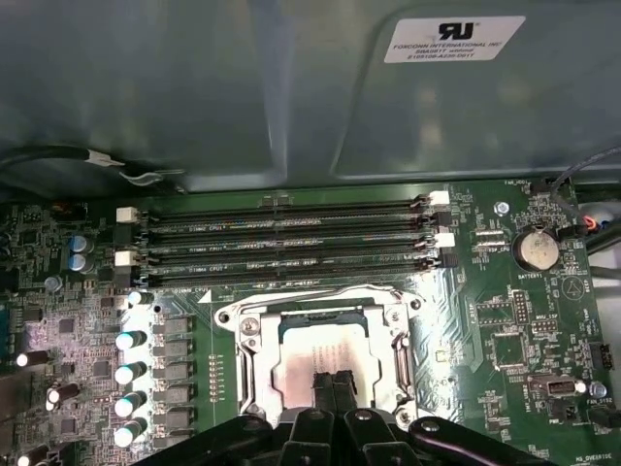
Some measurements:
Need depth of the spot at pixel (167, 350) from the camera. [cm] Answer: It's roughly 18 cm from the lens.
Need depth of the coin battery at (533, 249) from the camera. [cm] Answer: It's roughly 20 cm from the lens.
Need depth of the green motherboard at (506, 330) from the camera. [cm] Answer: It's roughly 19 cm from the lens.
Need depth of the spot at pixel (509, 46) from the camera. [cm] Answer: It's roughly 10 cm from the lens.
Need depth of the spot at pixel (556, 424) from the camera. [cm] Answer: It's roughly 19 cm from the lens.
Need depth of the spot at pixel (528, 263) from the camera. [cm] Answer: It's roughly 19 cm from the lens.
